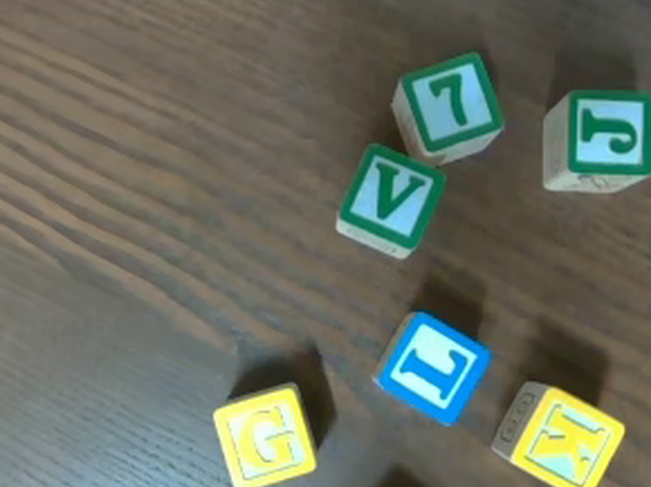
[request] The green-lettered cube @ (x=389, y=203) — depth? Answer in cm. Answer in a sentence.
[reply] Along the camera's viewing axis, the green-lettered cube @ (x=389, y=203) is 25.7 centimeters out.
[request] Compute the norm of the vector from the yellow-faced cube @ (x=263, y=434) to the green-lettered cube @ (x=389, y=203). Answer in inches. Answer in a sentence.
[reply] The distance of the yellow-faced cube @ (x=263, y=434) from the green-lettered cube @ (x=389, y=203) is about 3.6 inches.
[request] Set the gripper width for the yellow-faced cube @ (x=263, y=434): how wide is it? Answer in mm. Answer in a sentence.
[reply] To grasp the yellow-faced cube @ (x=263, y=434), the gripper must open about 31 millimeters.
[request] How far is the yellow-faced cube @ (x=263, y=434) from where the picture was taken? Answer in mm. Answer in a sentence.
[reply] The distance between the lens and the yellow-faced cube @ (x=263, y=434) is 255 millimeters.
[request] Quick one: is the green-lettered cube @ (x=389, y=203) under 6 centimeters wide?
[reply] Yep.
